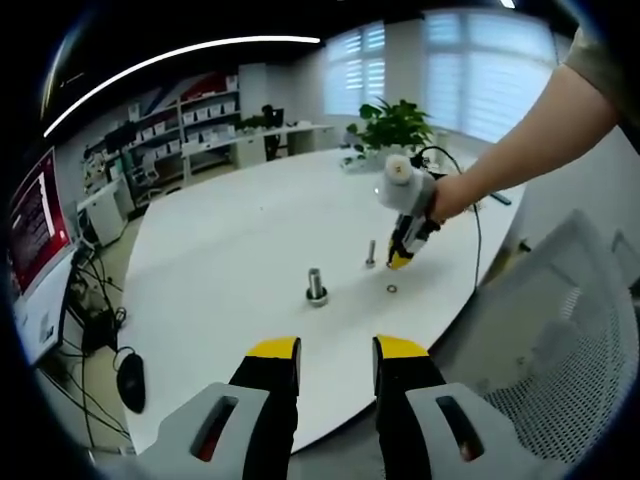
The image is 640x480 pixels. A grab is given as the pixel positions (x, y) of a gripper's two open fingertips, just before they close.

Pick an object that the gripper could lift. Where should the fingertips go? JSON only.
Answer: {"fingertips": [[303, 286], [327, 286]]}

